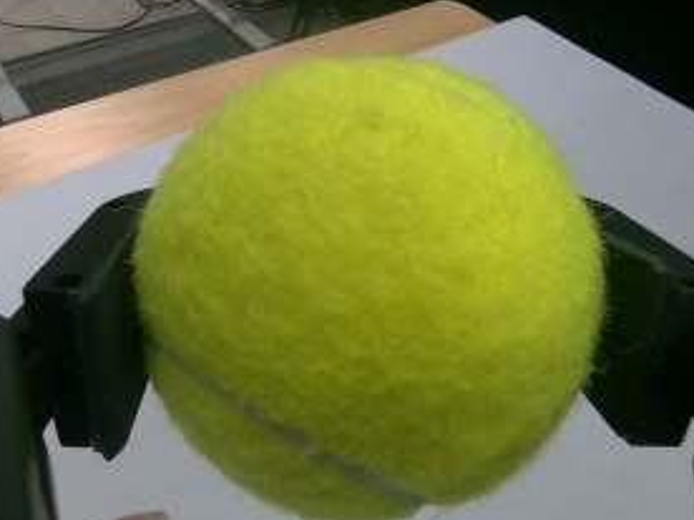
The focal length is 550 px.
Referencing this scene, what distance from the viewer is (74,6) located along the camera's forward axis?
1.84 m

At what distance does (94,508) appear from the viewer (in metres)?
0.22

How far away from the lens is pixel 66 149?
0.40 m

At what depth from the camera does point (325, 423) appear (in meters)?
0.07

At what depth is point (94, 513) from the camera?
217 millimetres

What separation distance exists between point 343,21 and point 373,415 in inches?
80.87

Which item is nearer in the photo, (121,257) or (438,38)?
(121,257)

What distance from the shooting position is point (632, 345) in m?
0.09

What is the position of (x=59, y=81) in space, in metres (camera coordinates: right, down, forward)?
(-0.843, -0.523, 1.554)

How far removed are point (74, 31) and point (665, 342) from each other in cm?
204.7

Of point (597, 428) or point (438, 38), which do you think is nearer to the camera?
point (597, 428)

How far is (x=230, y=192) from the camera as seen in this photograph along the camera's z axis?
0.07 meters

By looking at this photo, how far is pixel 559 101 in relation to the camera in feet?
1.64

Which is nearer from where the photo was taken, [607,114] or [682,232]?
[682,232]

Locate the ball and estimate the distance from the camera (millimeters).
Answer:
(365, 285), 65 millimeters

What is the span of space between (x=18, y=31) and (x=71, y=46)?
0.19 m

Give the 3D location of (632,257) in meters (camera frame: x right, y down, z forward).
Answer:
(0.044, 0.000, 0.087)

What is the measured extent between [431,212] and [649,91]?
57.0 centimetres
